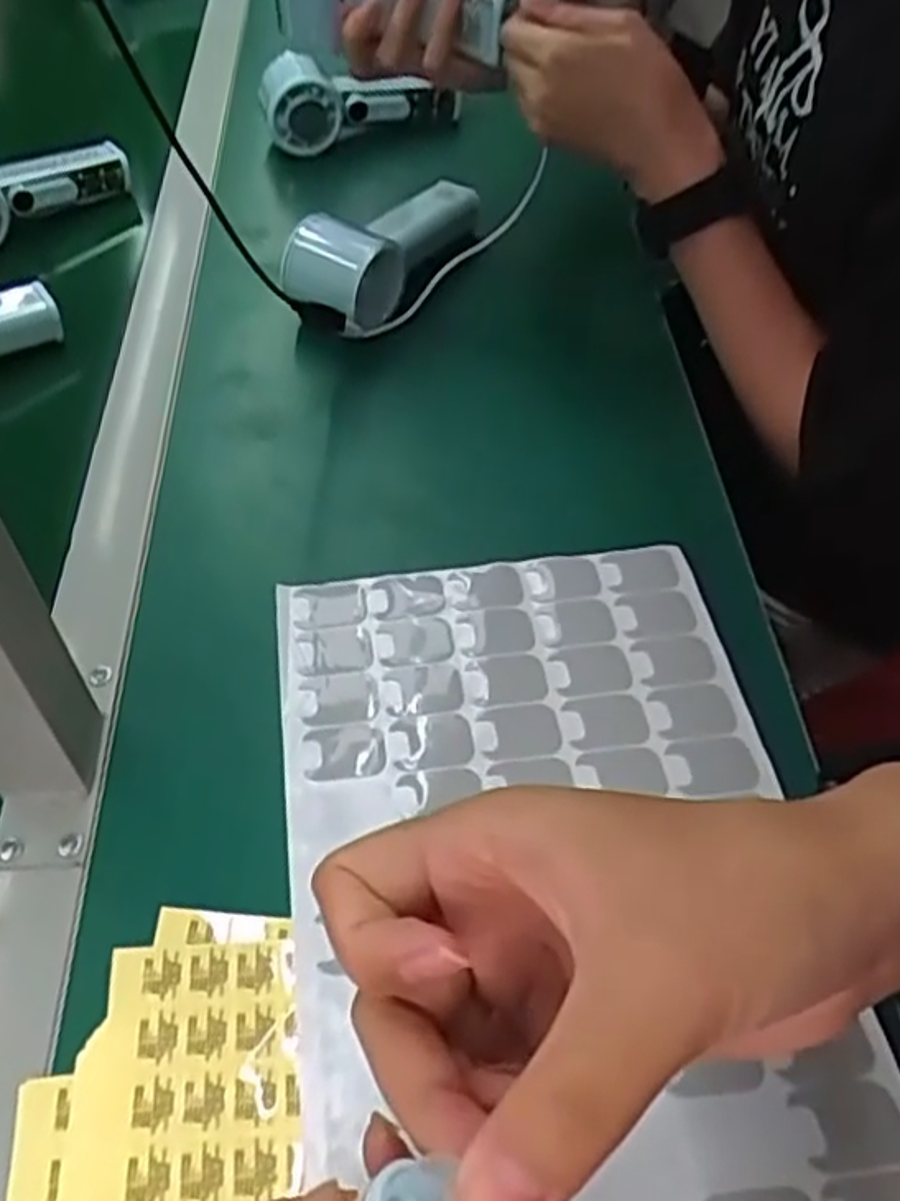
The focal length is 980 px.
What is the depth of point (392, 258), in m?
0.619
